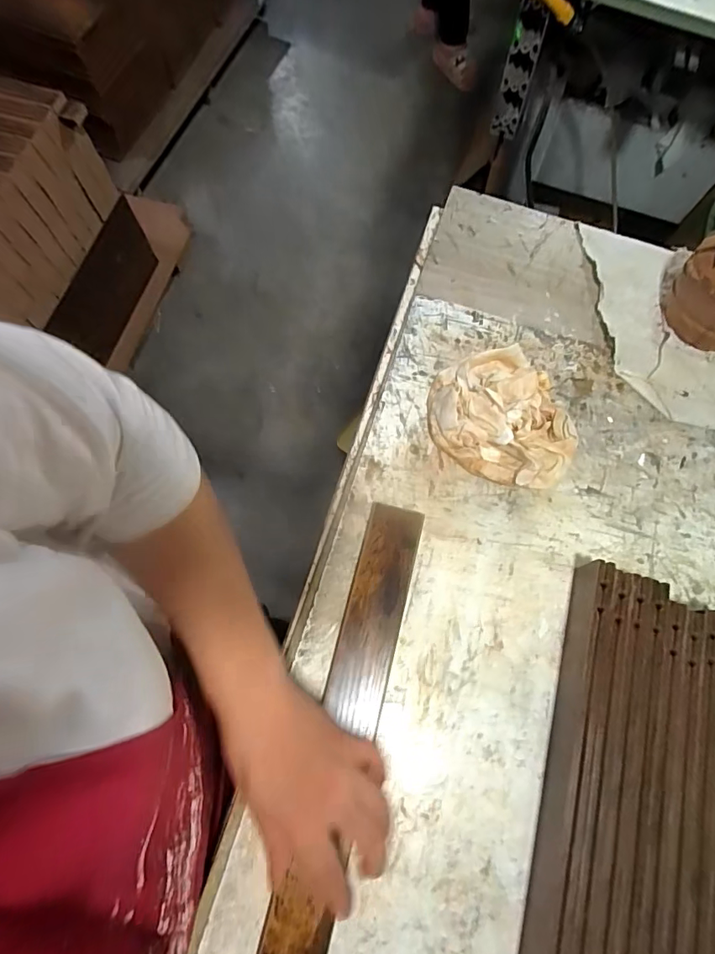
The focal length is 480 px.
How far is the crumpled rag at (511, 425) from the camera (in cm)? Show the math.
Edges: (426, 423), (573, 423)
Actual size ≈ 13.4 cm
Apparent size = 573 - 426 = 147 px
Distance from the camera = focal length * actual size / apparent size = 480 * 13.4 / 147 = 43.8 cm
